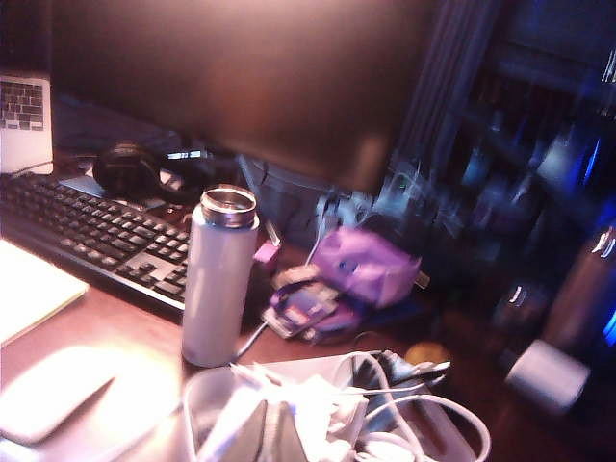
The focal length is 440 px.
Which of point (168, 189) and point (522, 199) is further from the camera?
point (522, 199)

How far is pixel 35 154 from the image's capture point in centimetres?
82.3

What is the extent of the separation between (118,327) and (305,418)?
275 millimetres

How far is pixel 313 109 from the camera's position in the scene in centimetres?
70.1

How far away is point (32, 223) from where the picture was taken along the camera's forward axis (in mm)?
639

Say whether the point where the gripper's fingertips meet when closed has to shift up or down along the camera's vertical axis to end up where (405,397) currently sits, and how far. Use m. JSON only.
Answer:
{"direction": "down", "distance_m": 0.117}

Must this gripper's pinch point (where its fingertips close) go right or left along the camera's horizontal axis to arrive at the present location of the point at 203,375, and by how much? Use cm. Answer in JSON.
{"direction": "left", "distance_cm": 8.8}

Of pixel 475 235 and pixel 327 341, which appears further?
pixel 475 235

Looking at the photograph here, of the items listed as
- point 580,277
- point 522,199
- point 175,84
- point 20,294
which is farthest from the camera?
point 522,199

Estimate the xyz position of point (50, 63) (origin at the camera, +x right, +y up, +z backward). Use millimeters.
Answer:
(-538, 342, -887)

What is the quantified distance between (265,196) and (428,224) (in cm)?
38.3

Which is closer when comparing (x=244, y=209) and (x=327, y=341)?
(x=244, y=209)

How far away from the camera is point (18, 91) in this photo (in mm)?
850

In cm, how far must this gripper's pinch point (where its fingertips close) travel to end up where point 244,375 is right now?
27.3

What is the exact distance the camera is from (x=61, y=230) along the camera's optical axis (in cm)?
63.8

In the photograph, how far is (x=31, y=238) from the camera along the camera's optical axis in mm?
611

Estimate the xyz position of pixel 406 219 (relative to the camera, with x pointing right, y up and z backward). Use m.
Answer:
(0.207, 0.028, -0.999)

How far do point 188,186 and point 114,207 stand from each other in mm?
168

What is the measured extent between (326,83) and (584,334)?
0.528 meters

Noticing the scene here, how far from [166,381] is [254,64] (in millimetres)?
501

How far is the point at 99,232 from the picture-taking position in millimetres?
647

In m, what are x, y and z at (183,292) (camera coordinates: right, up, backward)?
(-0.175, -0.079, -0.575)

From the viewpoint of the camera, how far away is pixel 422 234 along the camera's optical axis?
0.980 meters

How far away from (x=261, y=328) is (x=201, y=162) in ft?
1.539

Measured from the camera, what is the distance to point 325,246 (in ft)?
2.180

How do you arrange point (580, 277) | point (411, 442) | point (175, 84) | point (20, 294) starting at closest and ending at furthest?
point (411, 442) < point (20, 294) < point (580, 277) < point (175, 84)

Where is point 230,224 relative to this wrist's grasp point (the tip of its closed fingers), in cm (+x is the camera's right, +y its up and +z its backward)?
(-7.5, 4.5, -33.3)
